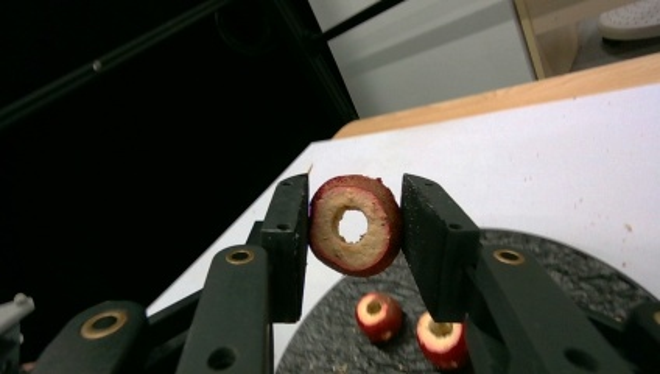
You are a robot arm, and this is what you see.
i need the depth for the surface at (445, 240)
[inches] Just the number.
2.9
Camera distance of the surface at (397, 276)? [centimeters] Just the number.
23.9
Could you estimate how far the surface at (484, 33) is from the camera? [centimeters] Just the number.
141.0
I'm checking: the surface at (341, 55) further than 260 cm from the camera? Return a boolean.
false
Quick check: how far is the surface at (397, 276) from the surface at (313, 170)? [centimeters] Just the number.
32.7
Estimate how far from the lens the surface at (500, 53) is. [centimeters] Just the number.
142.6
